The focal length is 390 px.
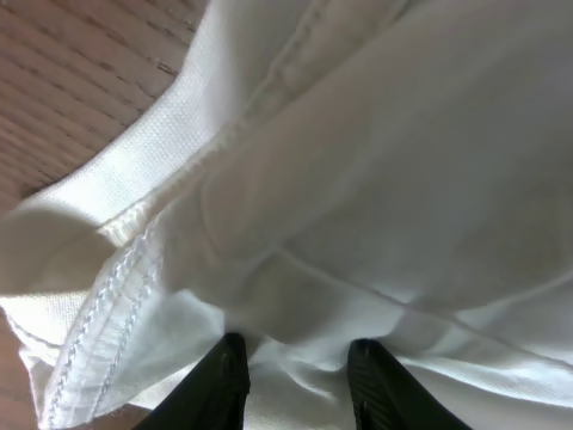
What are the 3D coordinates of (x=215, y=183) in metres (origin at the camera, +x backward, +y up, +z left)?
(-0.075, 0.006, 0.013)

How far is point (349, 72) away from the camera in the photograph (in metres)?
0.06

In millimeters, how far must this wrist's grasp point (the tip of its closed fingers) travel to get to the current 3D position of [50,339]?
66

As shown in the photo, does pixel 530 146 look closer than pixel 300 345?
Yes

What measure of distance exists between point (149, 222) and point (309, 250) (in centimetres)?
3.4

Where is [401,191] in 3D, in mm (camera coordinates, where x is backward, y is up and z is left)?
(-69, 4, -21)

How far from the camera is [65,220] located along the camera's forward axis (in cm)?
8.8

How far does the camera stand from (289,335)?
8.8cm

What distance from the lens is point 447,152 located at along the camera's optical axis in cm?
6.4

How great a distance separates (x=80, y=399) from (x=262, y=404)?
0.05m

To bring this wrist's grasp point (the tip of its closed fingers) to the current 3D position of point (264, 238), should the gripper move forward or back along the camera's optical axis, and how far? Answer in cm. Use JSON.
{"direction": "back", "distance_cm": 1.8}

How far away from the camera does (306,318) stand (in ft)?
0.28

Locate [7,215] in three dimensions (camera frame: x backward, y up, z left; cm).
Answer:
(-9.1, 0.0, 6.4)

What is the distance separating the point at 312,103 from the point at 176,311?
5.7cm

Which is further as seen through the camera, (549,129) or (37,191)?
(37,191)

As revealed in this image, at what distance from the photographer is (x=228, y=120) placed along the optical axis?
0.224 ft

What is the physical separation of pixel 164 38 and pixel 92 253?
0.05 metres

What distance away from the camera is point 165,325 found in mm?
93

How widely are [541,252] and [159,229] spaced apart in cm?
7.5

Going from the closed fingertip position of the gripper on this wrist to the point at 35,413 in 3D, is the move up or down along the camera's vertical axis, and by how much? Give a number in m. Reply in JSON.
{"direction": "down", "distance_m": 0.045}

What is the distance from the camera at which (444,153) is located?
0.06 metres

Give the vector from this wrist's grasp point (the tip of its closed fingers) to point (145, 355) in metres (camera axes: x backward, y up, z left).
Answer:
(-0.003, -0.001, 0.038)

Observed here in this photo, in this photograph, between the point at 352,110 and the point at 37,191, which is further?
the point at 37,191

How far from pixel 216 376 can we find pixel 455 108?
6.1 cm

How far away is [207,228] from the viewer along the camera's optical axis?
0.08 meters
